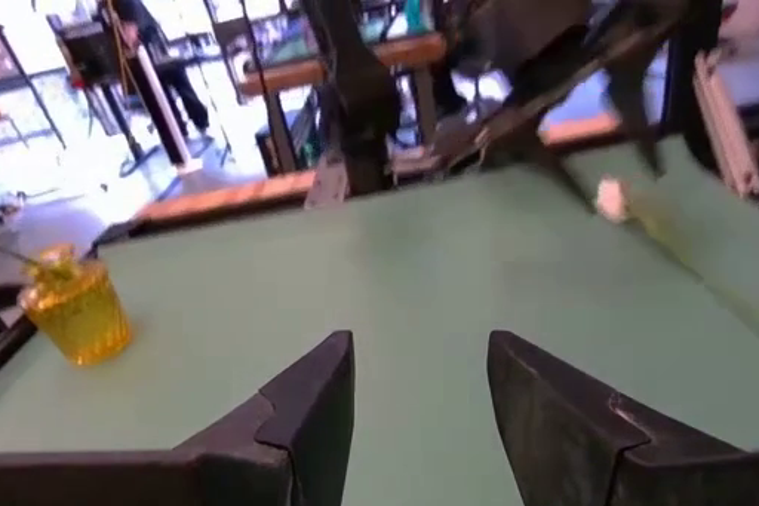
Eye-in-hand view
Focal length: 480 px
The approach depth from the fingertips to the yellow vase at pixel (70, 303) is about 27.2 centimeters.
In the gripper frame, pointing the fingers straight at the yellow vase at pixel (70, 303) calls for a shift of 27.1 centimeters left and 10.7 centimeters down.
